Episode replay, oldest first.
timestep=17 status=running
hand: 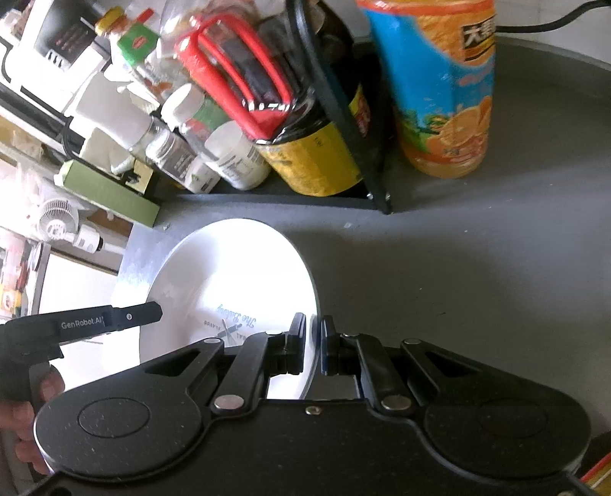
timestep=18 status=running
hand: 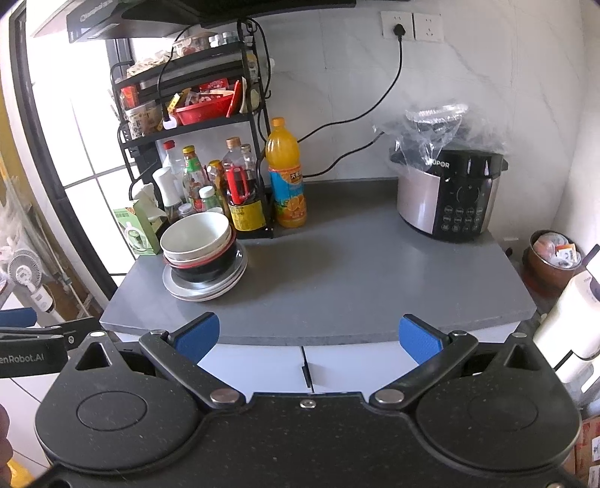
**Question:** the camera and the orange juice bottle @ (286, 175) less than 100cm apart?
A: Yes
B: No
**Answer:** A

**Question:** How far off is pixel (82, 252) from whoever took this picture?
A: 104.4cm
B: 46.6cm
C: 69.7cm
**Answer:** A

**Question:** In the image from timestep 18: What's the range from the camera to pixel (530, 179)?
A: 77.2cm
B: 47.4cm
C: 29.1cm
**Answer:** A

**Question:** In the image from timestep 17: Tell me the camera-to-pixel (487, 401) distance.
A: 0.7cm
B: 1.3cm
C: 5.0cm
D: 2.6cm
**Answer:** C

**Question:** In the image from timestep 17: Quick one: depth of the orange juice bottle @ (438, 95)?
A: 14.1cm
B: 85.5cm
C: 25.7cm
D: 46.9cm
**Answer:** A

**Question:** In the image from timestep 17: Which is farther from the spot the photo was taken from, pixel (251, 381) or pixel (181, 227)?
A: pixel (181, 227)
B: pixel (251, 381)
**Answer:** A

